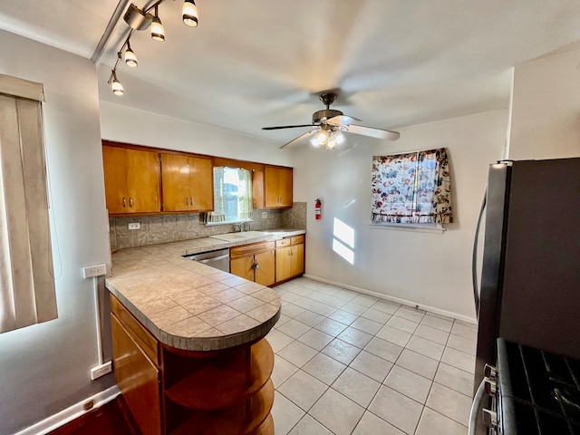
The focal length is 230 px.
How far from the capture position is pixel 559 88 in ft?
5.15

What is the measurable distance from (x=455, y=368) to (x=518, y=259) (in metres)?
1.48

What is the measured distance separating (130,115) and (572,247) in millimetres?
3582

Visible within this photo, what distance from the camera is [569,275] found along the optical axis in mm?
1105

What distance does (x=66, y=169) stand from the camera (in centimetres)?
157

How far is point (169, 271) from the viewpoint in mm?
1854

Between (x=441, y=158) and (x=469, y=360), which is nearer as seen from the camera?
(x=469, y=360)

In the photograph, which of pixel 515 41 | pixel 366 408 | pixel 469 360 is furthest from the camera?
pixel 469 360

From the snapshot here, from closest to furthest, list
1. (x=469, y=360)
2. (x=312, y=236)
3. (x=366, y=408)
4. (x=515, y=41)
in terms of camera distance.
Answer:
(x=515, y=41)
(x=366, y=408)
(x=469, y=360)
(x=312, y=236)

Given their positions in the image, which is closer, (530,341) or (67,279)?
(530,341)

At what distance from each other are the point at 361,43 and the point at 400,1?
33 cm

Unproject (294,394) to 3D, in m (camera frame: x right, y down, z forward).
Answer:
(0.03, 1.40, 1.84)

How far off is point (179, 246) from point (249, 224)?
61.1 inches

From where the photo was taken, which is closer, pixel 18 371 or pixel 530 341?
pixel 530 341

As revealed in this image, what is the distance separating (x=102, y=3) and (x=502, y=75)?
2700mm

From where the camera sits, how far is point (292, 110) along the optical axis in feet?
8.50

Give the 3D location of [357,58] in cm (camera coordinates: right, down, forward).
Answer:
(47, -110, 161)

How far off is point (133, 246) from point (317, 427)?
263cm

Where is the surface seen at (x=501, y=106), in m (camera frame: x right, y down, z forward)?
(2.23, -1.17, 2.45)

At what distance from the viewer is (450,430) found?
154 centimetres

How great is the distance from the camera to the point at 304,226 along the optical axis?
447 cm

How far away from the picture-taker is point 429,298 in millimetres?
3129

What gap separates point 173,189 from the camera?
2.89 meters
